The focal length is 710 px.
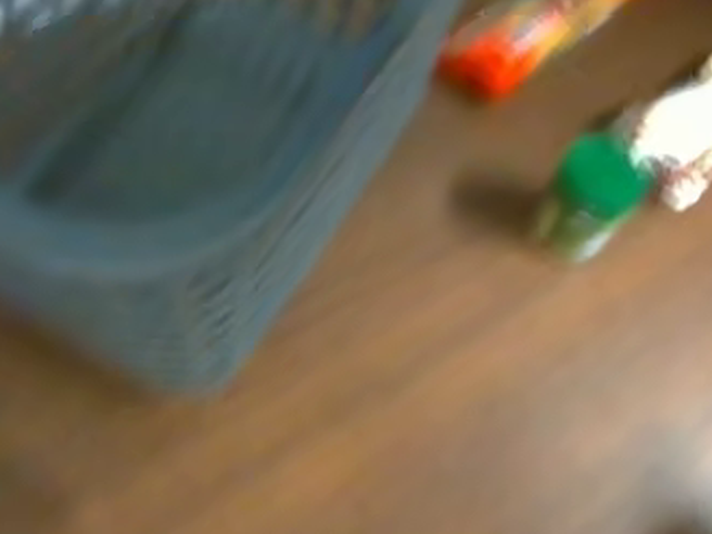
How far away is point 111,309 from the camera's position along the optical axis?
338 mm

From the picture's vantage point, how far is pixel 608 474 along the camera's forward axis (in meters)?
0.495

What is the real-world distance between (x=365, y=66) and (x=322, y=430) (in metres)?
0.284

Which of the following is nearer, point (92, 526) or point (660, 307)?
point (92, 526)

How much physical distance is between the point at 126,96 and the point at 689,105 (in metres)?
0.492

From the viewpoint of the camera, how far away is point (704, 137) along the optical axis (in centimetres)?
62.6

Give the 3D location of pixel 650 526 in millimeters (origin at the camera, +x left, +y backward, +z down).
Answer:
(-204, -479, 180)

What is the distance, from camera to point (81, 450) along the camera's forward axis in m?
0.470

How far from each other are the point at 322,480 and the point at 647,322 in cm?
29.0

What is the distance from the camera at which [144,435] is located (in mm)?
479

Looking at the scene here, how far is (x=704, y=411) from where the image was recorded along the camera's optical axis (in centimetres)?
52.7

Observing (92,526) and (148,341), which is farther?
(92,526)

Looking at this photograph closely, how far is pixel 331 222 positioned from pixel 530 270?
17.5 centimetres

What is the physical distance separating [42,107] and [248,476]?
0.325 meters

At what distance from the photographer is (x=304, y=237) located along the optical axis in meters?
0.435

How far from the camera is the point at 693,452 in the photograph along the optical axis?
509mm

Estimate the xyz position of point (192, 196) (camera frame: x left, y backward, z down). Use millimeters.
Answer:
(125, -545, -54)

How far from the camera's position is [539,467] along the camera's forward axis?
493 millimetres

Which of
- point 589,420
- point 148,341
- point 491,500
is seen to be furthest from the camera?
point 589,420

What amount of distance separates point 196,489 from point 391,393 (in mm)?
148

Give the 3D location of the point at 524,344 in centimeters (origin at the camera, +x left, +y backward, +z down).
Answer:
(-13.0, -54.1, 6.0)

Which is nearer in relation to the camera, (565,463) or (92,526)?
(92,526)

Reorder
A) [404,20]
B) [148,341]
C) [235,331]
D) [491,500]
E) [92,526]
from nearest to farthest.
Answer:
[404,20] → [148,341] → [235,331] → [92,526] → [491,500]
